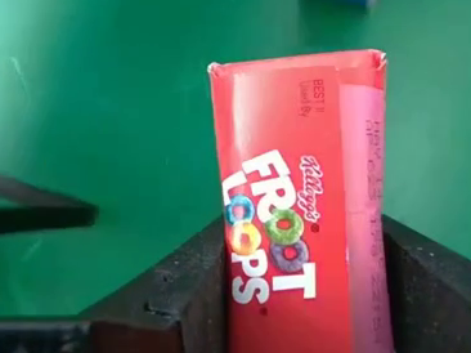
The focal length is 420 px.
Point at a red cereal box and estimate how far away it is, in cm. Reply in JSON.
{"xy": [297, 103], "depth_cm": 8.2}
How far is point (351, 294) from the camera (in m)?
0.08
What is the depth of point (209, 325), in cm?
7.6
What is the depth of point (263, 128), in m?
0.08
